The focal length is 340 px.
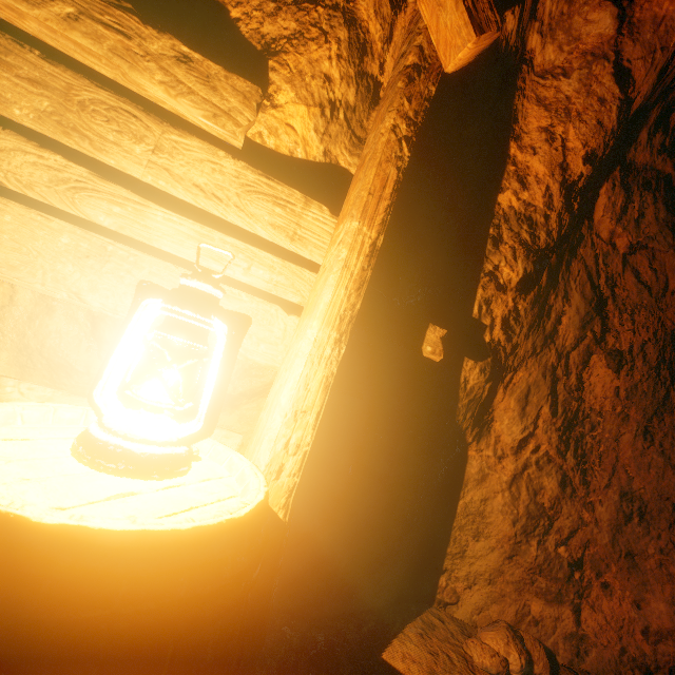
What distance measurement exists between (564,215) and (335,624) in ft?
9.43

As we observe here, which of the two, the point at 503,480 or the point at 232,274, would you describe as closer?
the point at 232,274

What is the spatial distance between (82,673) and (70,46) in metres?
1.67

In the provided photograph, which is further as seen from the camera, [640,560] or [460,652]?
[640,560]

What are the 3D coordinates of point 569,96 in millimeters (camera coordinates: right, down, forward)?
(1389, -1446, 2025)

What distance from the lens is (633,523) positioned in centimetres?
267

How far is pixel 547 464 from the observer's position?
2.58 meters

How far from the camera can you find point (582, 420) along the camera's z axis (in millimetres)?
2666

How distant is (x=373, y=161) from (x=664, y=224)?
2.99m

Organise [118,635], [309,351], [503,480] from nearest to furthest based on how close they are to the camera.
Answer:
[118,635] → [309,351] → [503,480]

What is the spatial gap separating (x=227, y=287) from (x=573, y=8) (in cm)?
258

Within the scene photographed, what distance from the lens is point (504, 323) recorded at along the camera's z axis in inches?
83.8

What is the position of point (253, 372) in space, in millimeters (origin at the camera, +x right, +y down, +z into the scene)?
(-476, 200, 1915)

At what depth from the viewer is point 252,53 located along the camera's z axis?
1.46 m

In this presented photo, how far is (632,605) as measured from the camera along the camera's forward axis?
2.53 metres

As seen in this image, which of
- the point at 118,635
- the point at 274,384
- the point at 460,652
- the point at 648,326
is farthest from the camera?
the point at 648,326

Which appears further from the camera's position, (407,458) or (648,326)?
(648,326)

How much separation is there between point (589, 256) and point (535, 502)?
6.19 ft

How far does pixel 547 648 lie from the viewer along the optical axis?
7.90ft

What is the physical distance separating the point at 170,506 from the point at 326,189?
62.5 inches

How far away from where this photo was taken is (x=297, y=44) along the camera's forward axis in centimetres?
145

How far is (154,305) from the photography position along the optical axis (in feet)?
2.46

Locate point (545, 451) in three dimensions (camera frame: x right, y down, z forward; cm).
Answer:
(159, 88, 258)
